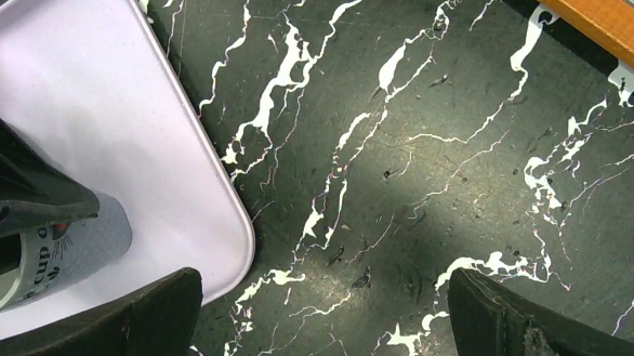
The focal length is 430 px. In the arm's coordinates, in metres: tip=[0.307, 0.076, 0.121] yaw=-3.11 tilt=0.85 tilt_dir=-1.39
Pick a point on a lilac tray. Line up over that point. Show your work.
Lilac tray: pixel (92, 93)
Where the gripper would land: (359, 248)
Offset right in the image ≈ -0.170 m
Offset up in the image ≈ 0.097 m
Image right, in the arm's axes = (cos(yaw), sin(yaw)) = (cos(-3.11), sin(-3.11)) = (-1.000, -0.032)
Image up, in the arm's axes = (-sin(yaw), cos(yaw)) = (0.032, -1.000)
Move = offset right · image right + offset up · image up = -0.170 · (-1.000, -0.032) + 0.097 · (0.032, -1.000) = (0.173, -0.092) m
New position = tip + move = (0.307, 0.076) + (0.173, -0.092) = (0.480, -0.016) m
Length of the move = √(0.173² + (-0.092)²) = 0.196 m
Lined up before moving (within 0.02 m)? 0.196 ≥ 0.02, so no
